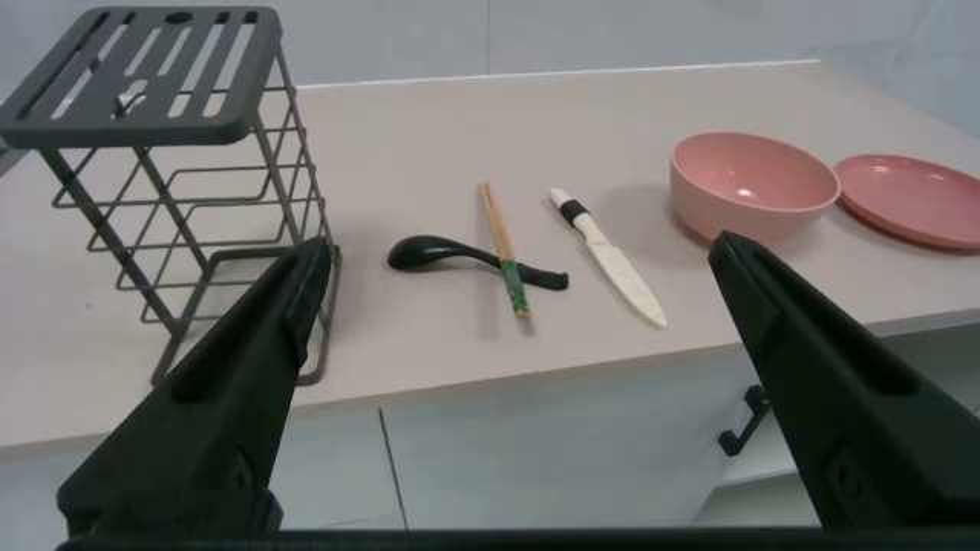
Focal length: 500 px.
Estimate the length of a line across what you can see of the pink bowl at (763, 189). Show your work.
Real size ≈ 14.4 cm
Endpoints: (671, 182), (838, 195)
Size in the image = √((838 - 671)² + (195 - 182)²) = 168 px
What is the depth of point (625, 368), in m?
0.39
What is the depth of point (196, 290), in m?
0.42
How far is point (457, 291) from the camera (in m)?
0.44
